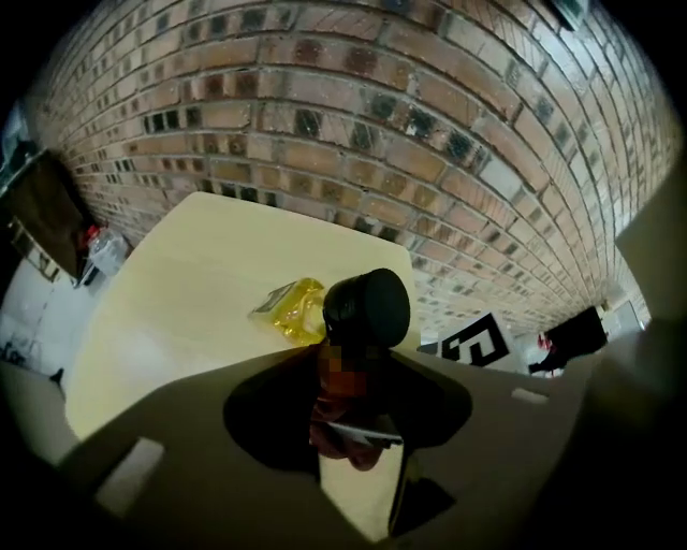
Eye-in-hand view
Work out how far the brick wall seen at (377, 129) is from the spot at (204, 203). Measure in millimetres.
414
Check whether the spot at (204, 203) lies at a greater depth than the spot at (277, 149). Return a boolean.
true
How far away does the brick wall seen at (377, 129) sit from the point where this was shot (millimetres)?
217
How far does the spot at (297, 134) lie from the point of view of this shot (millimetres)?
232
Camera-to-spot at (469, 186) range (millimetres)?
262
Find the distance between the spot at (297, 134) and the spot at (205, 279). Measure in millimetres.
297
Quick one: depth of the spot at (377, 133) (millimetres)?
222
